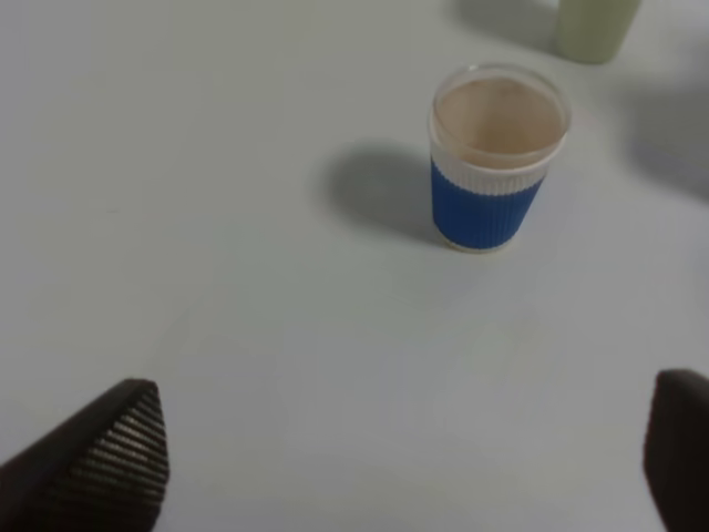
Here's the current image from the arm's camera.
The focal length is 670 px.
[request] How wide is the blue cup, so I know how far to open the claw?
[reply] about 4.4 cm
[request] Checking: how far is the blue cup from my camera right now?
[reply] about 22.9 cm
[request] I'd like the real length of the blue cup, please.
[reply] about 6.9 cm
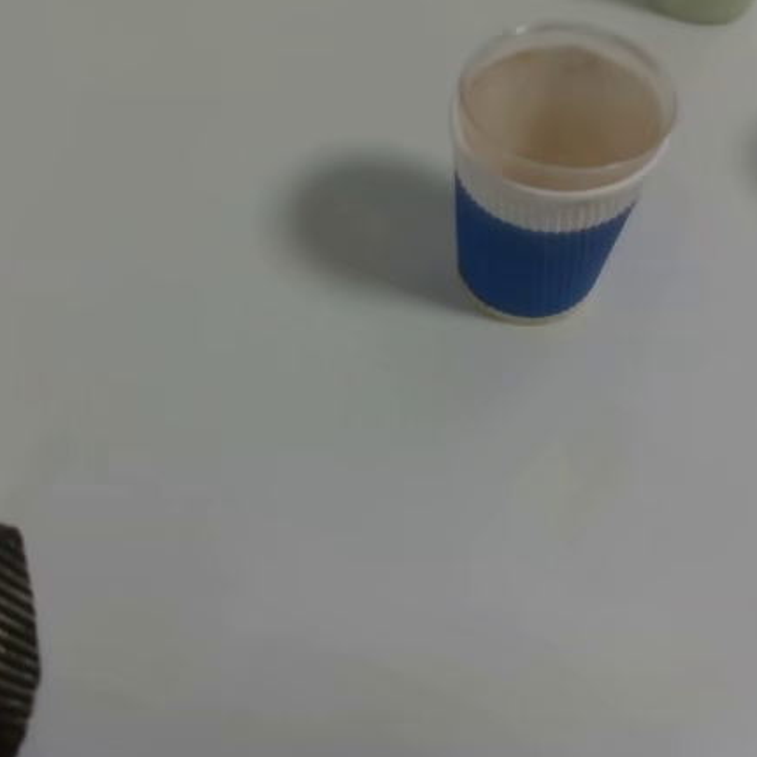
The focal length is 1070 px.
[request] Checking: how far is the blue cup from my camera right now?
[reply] about 23.0 cm
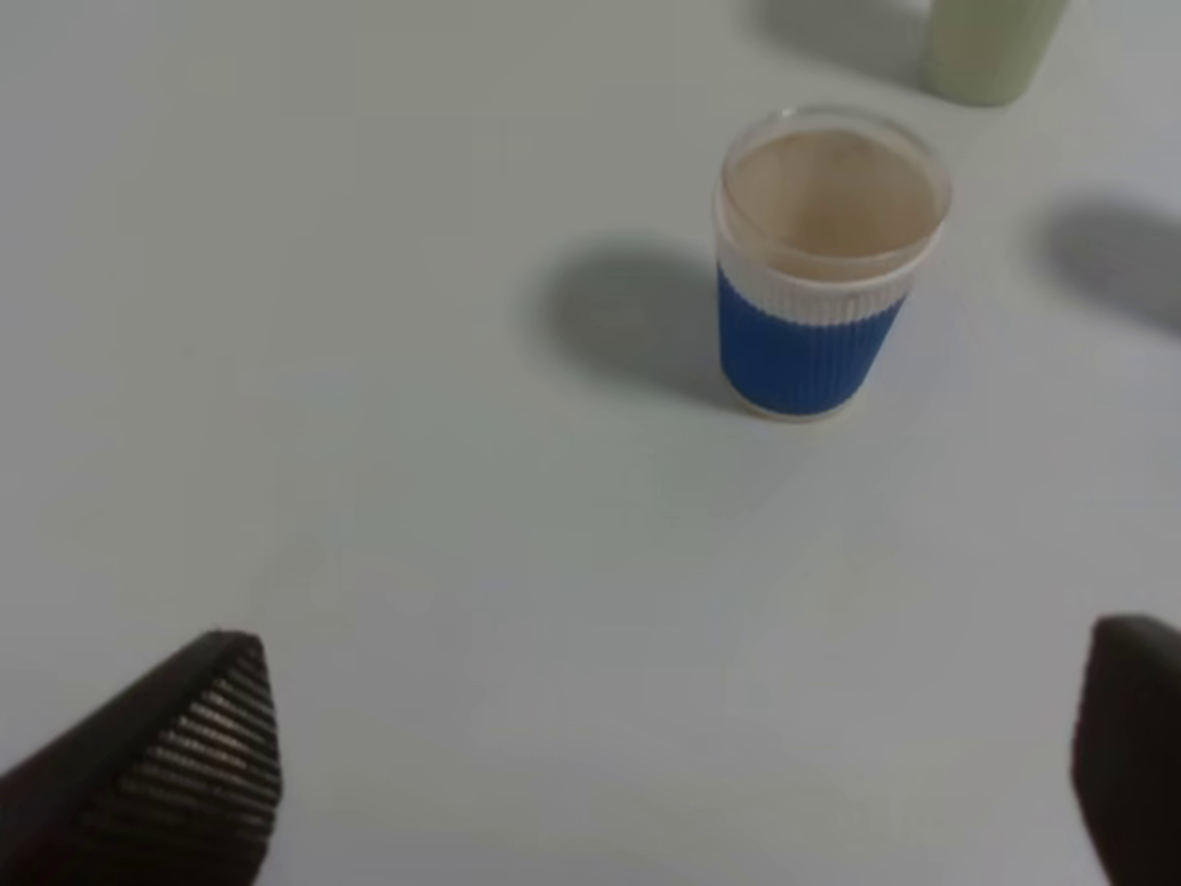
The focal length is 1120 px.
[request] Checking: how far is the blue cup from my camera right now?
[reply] about 22.8 cm
